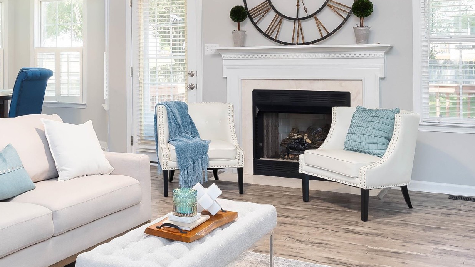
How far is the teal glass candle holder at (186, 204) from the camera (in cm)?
240.4
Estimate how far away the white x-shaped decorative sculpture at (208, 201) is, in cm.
252.5
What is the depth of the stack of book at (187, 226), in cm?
237.5
